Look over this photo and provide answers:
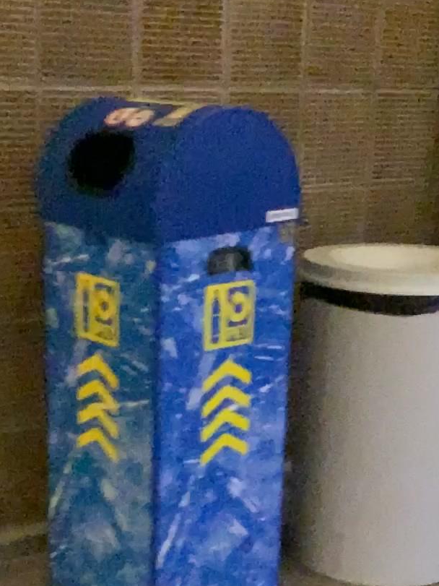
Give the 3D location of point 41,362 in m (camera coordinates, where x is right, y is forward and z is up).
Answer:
(-0.39, 2.57, -0.16)

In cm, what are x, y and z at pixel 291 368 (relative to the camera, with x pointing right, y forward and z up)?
(18, 289, -19)

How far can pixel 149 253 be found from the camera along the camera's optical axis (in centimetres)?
213

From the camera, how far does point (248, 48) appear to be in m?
2.89

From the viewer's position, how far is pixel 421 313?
248cm

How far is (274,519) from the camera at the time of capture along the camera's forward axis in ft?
8.19

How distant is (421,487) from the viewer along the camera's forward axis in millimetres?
2548

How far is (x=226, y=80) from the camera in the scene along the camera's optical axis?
2871mm

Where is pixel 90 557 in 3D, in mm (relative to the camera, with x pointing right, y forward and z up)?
(-273, 2404, -558)

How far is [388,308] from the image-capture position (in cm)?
251

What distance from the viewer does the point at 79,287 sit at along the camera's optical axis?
2.32 m

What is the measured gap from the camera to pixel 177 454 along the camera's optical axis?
2219mm
